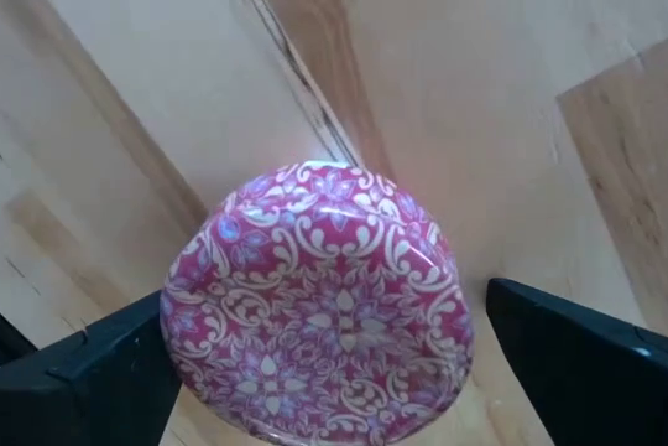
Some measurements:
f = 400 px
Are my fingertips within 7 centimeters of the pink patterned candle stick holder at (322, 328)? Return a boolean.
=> True
